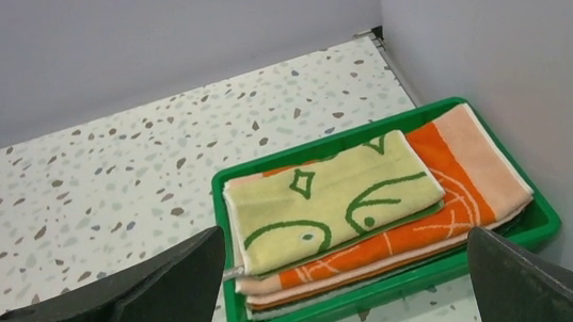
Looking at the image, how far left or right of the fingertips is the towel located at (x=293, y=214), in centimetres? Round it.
From here, 6 centimetres to the left.
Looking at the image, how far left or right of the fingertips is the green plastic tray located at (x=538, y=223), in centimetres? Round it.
From here, 21 centimetres to the right.
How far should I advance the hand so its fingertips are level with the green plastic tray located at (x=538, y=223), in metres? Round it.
That'd be 0.19 metres.
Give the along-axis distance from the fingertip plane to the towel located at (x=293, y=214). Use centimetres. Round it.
I'd say 22 centimetres.
